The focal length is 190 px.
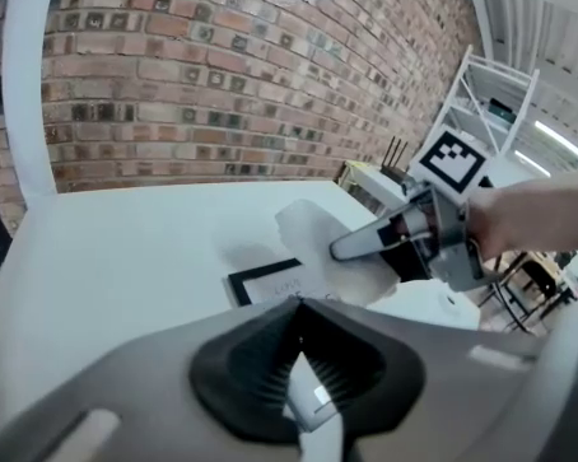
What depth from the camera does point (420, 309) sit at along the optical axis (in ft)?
1.06

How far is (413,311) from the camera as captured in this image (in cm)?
31.8

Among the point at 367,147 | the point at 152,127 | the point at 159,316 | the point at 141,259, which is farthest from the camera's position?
the point at 367,147

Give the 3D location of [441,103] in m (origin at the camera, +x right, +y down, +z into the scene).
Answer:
(1.258, -0.997, 1.100)

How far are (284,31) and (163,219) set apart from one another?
0.64m

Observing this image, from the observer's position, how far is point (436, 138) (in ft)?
0.52

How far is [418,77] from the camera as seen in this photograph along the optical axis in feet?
2.60

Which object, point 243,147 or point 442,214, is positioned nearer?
point 442,214

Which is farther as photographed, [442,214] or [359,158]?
[359,158]

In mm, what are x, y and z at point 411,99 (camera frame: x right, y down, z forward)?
(782, -800, 906)

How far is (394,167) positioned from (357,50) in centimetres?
72.9

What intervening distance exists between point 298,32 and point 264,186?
0.53 metres

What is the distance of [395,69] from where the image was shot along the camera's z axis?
2.269ft

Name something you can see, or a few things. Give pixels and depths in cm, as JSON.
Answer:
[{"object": "white bench", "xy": [121, 265], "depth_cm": 21.4}, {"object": "white cloth", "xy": [311, 229], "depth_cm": 22.8}]

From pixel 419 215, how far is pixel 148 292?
1.033ft

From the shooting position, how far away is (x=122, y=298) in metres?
0.19

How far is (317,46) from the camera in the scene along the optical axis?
483 millimetres

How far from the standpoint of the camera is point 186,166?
581 millimetres
